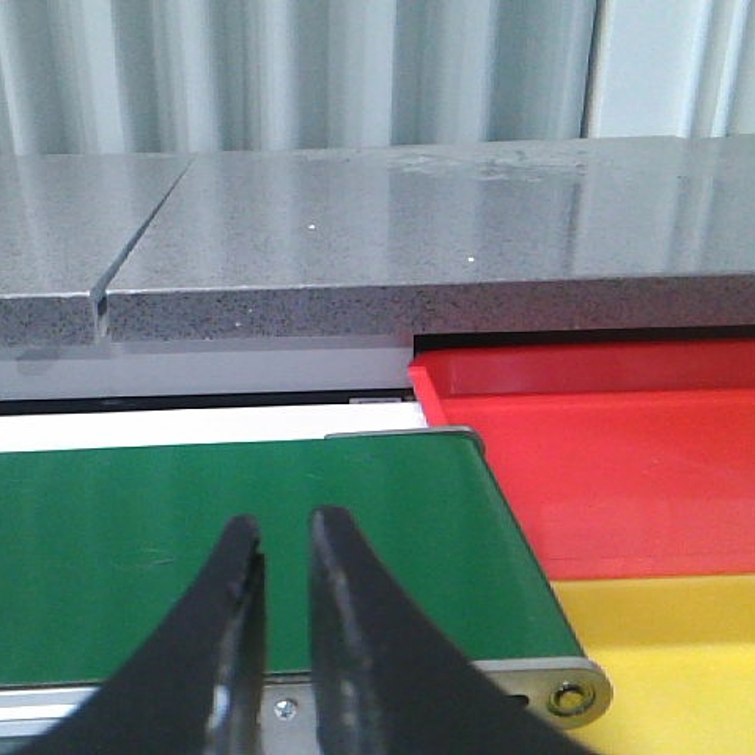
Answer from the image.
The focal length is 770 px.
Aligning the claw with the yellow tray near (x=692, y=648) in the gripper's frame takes 6.8 in to the right and 6.4 in down.
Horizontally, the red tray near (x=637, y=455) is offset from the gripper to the right.
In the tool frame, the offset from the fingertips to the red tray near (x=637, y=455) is 8.5 in to the right, 5.9 in down and 12.8 in forward.
